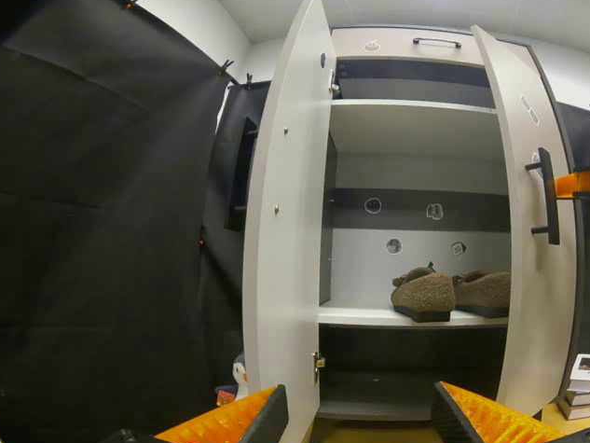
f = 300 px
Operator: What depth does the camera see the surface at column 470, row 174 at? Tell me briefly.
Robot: The depth is 25.8 inches.
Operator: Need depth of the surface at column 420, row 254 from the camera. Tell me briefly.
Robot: That's 26.3 inches.
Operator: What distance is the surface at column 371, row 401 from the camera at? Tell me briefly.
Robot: 15.9 inches, roughly.
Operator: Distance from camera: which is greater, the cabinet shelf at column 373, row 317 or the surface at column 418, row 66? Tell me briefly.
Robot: The surface at column 418, row 66 is further away.
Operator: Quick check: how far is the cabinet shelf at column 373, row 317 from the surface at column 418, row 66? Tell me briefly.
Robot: Roughly 23.5 inches in a straight line.
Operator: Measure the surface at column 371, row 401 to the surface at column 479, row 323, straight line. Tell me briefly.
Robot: ~9.4 inches
